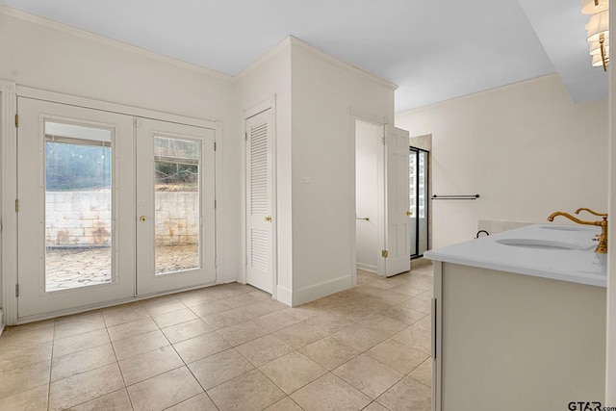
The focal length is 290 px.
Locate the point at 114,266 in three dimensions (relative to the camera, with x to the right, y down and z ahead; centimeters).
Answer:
(-202, 63, 303)

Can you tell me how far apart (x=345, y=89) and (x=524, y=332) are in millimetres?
3174

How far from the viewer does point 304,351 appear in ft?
6.91

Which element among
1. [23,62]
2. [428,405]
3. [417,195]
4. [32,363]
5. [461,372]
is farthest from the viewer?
[417,195]

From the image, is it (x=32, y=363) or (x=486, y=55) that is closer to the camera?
(x=32, y=363)

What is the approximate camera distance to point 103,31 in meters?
2.84

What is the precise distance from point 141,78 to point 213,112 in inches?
32.9

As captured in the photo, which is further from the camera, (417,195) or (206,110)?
(417,195)

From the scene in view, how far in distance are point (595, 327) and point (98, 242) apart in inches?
143

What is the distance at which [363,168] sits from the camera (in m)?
4.48

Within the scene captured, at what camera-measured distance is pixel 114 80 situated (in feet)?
9.96

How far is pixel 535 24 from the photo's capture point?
7.45ft

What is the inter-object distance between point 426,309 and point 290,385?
173 centimetres

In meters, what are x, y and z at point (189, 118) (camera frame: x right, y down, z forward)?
(-1.44, -1.05, 3.53)

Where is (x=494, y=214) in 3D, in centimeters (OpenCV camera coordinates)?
(282, 13, 441)

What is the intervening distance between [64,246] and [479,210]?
535cm

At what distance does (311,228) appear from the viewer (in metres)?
3.19

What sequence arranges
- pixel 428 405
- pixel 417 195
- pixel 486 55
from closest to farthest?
pixel 428 405 < pixel 486 55 < pixel 417 195

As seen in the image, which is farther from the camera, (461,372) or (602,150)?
(602,150)

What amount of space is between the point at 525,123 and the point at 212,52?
14.1 feet

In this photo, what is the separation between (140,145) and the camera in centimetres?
320

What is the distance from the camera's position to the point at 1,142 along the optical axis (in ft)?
8.21

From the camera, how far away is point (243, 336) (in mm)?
2352
